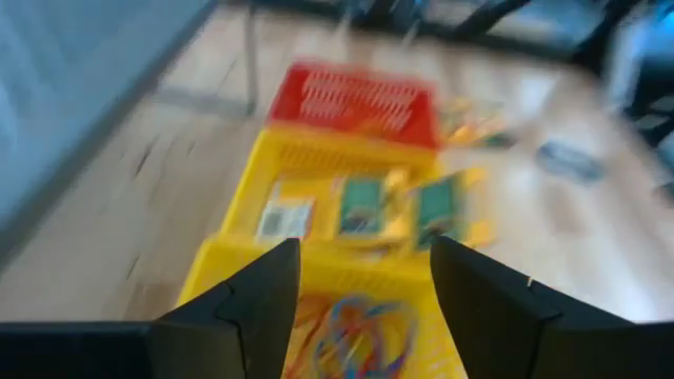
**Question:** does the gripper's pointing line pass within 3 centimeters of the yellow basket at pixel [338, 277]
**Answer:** nope

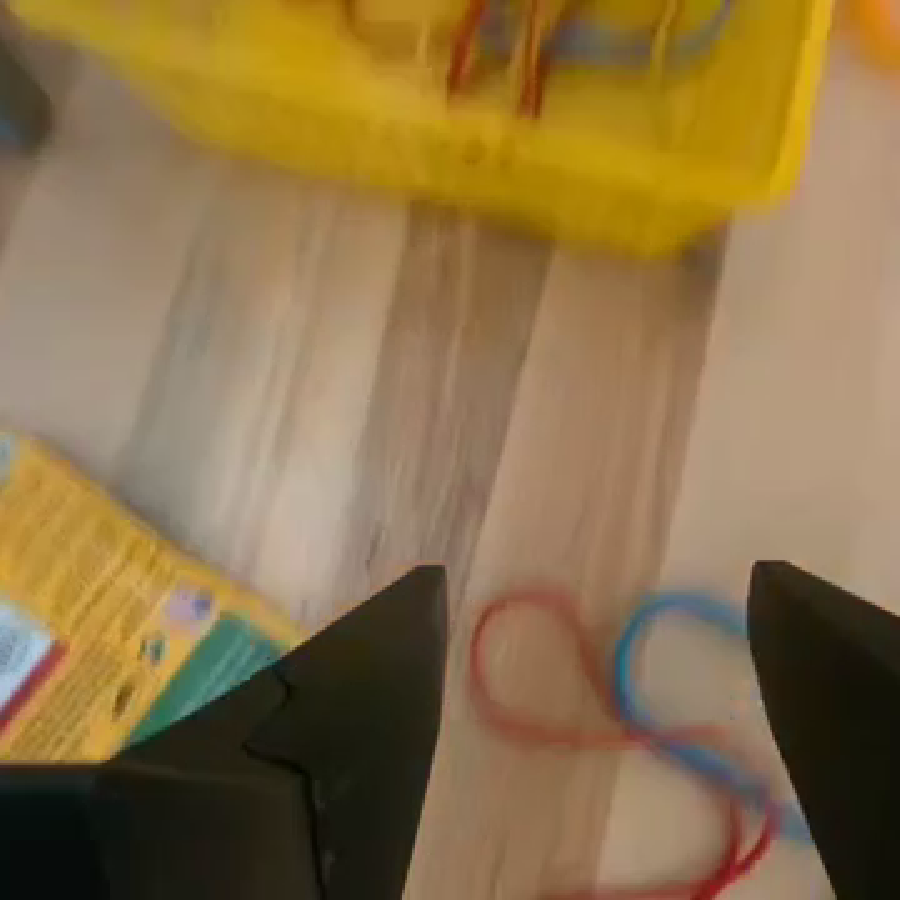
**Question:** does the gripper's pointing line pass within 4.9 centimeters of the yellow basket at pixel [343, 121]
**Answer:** nope

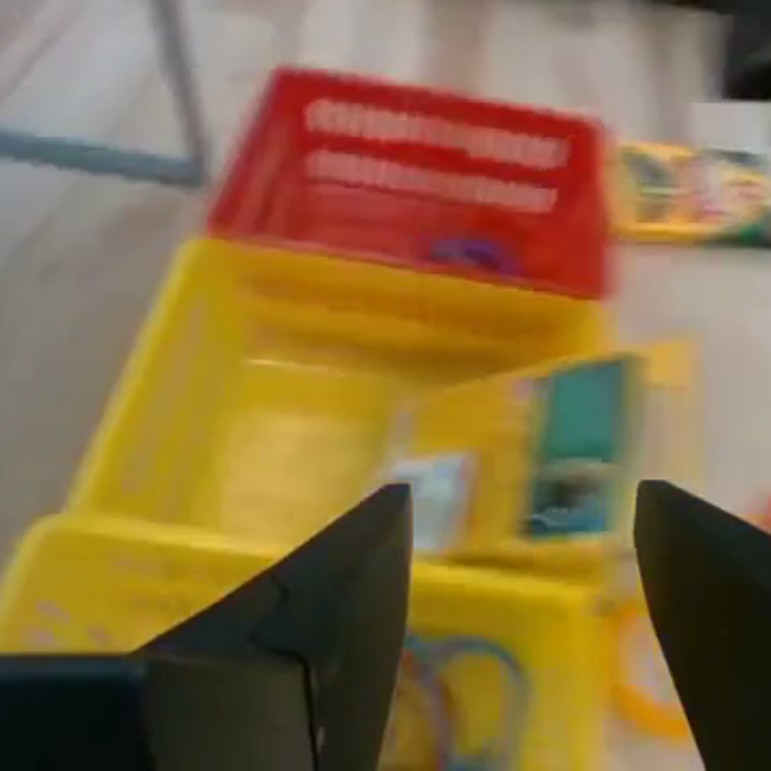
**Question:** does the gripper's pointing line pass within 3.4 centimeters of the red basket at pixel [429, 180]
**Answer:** nope

